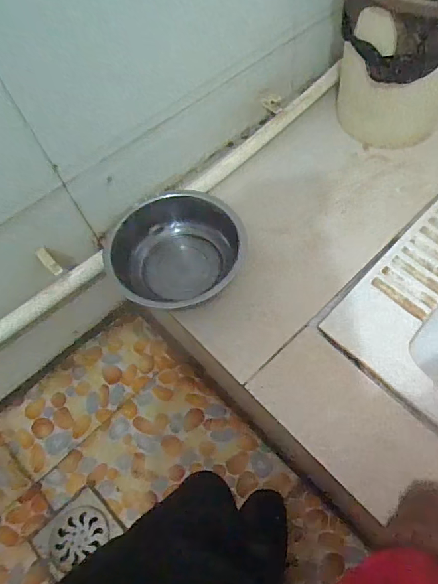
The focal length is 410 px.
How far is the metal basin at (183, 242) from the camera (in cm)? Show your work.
Opposite edges: (104, 249), (244, 249)
True size: about 19.7 cm
Size in pixels = 244 - 104 = 140 px
Distance from the camera = focal length * true size / size in pixels = 410 * 19.7 / 140 = 57.7 cm
